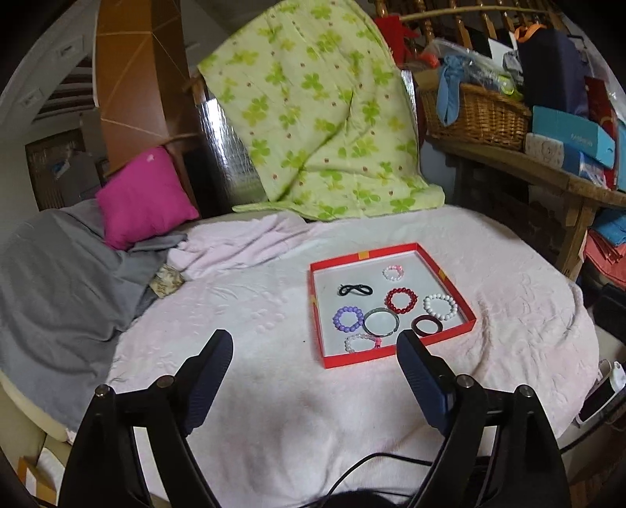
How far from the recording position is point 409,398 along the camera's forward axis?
28.1 centimetres

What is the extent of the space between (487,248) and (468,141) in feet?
1.42

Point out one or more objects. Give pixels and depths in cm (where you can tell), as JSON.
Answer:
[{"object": "silver bangle", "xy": [382, 321]}, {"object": "dark brown ring", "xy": [427, 325]}, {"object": "wicker basket", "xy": [475, 113], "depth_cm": 54.2}, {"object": "pink pillow", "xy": [144, 197], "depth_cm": 69.0}, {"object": "pink-white strand", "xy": [363, 343]}, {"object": "red-rimmed tray", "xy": [393, 355]}]

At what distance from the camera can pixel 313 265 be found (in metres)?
0.55

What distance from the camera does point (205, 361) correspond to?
87 millimetres

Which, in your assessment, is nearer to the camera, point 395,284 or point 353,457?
point 353,457

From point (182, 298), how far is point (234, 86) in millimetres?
904

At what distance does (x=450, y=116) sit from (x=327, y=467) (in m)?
0.94

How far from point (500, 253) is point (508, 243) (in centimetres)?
8.1

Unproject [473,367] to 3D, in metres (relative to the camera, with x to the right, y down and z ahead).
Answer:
(0.246, 0.153, 0.284)

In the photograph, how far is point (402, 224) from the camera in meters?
0.71

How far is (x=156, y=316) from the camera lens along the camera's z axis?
543mm

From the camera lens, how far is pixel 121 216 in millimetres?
644

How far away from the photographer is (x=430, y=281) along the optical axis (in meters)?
0.46

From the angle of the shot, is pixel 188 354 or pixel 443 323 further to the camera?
pixel 188 354

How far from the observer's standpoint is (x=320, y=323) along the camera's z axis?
0.42 m

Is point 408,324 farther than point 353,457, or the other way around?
point 408,324

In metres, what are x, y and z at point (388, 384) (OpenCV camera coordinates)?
(0.110, 0.169, 0.307)
